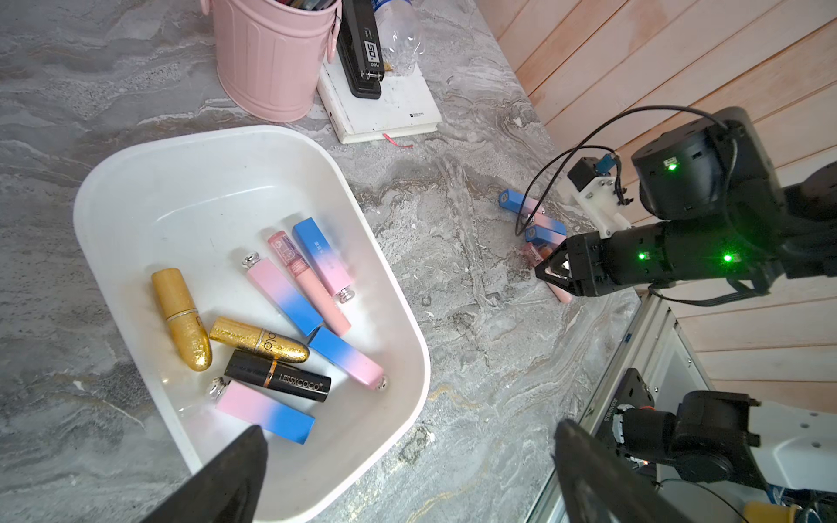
The pink tube near (280, 242) sits 21.2 cm from the gripper's fingertips.
